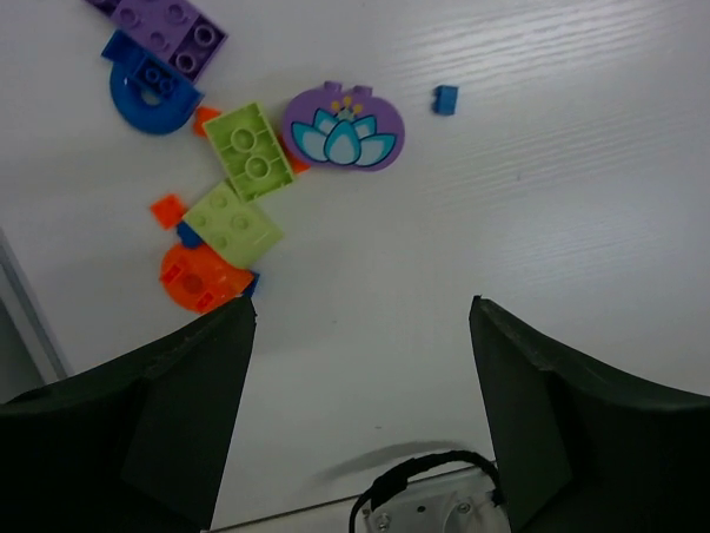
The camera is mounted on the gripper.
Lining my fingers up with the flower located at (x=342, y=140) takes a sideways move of 1.2 centimeters left.
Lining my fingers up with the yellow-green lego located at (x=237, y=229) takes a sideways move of 7.2 centimeters left.
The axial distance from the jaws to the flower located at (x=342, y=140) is 11.3 centimeters.
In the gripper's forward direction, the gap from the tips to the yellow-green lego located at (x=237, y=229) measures 9.1 centimeters.
